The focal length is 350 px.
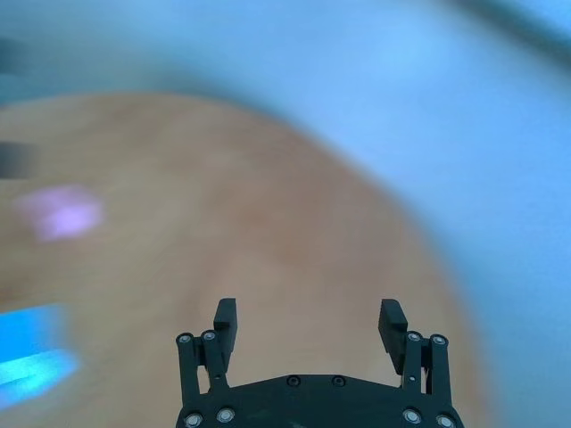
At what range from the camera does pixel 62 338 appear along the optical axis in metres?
0.257

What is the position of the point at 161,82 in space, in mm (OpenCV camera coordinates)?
(-250, -271, 709)

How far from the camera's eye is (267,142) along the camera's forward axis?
0.491 m

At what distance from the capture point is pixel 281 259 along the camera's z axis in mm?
367

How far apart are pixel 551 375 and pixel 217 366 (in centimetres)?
59.5

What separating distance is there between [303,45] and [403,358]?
46.8cm

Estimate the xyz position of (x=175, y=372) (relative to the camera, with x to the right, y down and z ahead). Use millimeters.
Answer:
(-84, 119, 266)

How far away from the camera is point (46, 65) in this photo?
0.752 m

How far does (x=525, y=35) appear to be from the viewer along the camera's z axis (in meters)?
0.350

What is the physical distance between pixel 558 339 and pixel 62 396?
1.915ft

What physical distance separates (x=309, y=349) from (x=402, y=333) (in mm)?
180

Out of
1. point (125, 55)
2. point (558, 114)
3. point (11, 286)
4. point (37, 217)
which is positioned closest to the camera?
point (11, 286)

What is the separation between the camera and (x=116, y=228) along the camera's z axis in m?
0.330

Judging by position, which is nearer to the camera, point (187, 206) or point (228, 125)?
point (187, 206)

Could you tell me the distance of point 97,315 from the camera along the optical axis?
275mm

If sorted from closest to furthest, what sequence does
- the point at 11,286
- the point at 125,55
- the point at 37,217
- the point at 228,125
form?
the point at 11,286 → the point at 37,217 → the point at 228,125 → the point at 125,55

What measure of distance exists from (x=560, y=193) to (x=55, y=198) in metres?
0.519

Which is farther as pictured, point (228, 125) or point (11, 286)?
point (228, 125)

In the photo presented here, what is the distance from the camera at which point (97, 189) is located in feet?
1.153

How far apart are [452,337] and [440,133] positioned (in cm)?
24.6

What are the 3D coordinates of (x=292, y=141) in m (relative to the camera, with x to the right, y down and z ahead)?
(0.010, -0.109, 0.512)

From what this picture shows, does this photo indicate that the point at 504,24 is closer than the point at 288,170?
Yes

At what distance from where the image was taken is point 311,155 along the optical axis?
50.4 cm
